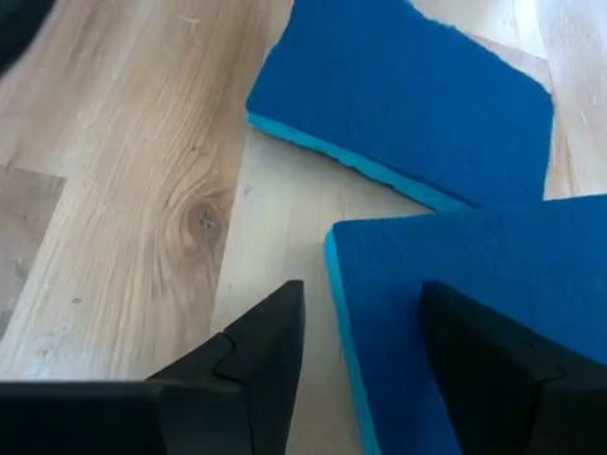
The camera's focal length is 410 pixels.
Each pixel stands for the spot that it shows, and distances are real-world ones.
the point at (15, 427) to the point at (144, 244) straight line = 0.073m
nearer item, the point at (72, 424) vs the point at (73, 32) = The point at (72, 424)
the point at (144, 244) depth value = 0.107m
